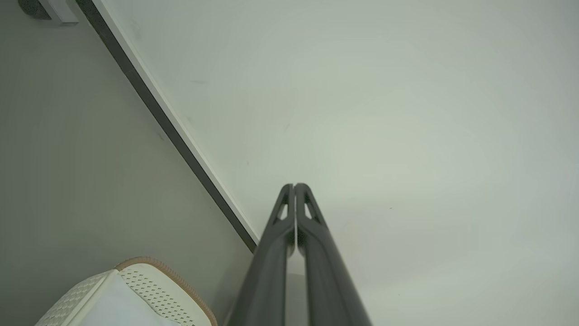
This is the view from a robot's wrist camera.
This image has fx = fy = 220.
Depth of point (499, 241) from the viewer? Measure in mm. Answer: 807
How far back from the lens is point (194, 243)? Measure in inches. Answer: 27.1
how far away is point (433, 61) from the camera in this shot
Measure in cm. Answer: 53.3
